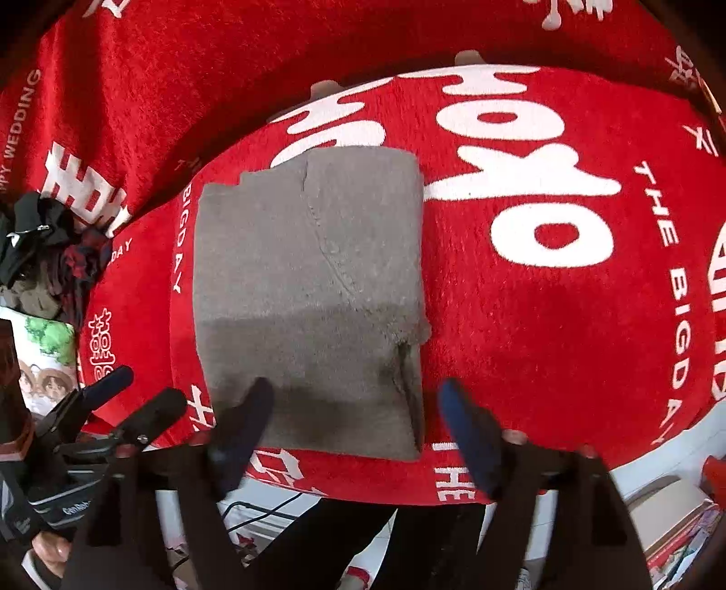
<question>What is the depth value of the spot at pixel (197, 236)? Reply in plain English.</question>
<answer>About 24.8 cm.</answer>
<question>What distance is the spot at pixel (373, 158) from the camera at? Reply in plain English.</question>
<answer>Looks like 20.3 cm.</answer>
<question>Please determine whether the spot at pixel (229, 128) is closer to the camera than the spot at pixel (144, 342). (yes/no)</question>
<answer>yes</answer>
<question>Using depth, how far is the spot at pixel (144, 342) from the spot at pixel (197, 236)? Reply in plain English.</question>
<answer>I get 27.3 cm.</answer>
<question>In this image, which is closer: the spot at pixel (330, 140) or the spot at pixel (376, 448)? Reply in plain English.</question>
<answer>The spot at pixel (376, 448) is closer to the camera.</answer>
